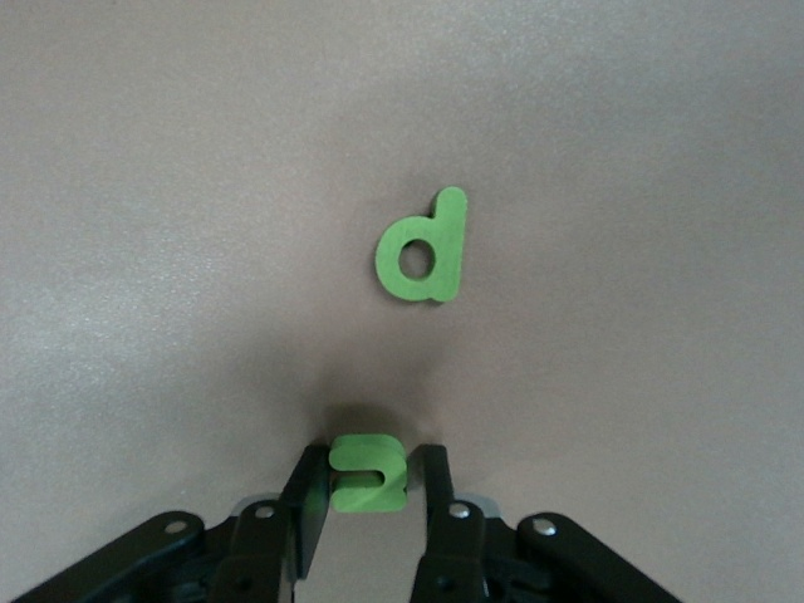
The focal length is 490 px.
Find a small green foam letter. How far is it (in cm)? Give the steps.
Location: (440, 231)
Opposite edges: (381, 239), (462, 247)
Span in pixels = sqrt((462 - 381)**2 + (247 - 239)**2) = 81 px
Actual span ~ 2.3 cm
Depth = focal length * actual span / span in pixels = 490 * 2.3 / 81 = 13.9 cm
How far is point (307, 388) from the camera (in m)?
0.152
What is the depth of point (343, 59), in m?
0.133
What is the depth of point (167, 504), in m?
0.157
